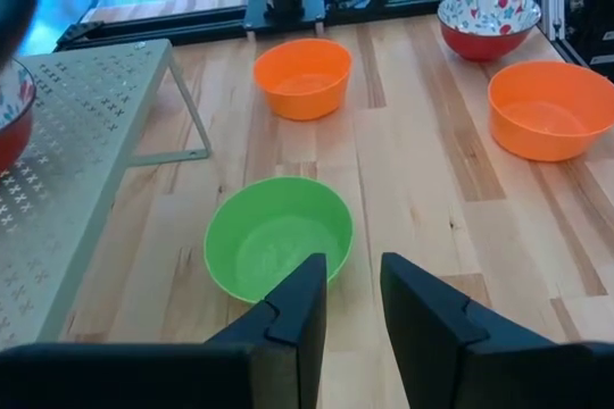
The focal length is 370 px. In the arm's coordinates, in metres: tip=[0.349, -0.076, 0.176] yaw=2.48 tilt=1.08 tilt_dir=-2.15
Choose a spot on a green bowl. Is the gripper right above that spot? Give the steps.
Green bowl: at (278, 236)
Spot straight below the gripper: below the image
Offset right in the image: about -0.077 m
Offset up in the image: about 0.148 m
Image right, in the arm's axes = (cos(yaw), sin(yaw)) = (cos(2.48), sin(2.48)) = (-0.789, 0.614)
Image up, in the arm's axes = (-sin(yaw), cos(yaw)) = (-0.614, -0.789)
Move = offset right * image right + offset up * image up = -0.077 * (-0.789, 0.614) + 0.148 * (-0.614, -0.789) = (-0.030, -0.164) m
New position = tip + move = (0.349, -0.076) + (-0.030, -0.164) = (0.319, -0.240) m
Distance to move = sqrt((-0.030)^2 + (-0.164)^2) = 0.167 m
Lined up (within 0.02 m)? 0.167 >= 0.02, so no
